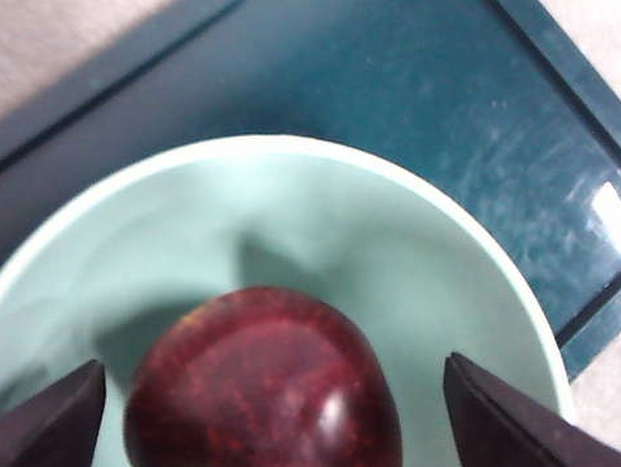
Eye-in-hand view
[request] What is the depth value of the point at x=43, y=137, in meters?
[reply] Around 0.165 meters
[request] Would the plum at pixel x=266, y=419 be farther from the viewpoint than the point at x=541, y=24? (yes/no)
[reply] No
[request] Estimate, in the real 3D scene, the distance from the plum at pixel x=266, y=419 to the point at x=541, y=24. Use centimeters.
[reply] Around 15.8 centimeters
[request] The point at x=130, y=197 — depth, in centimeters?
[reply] Around 12.3 centimeters
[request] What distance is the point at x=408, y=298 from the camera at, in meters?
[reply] Around 0.151 meters
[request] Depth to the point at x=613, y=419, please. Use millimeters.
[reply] Around 191 millimeters
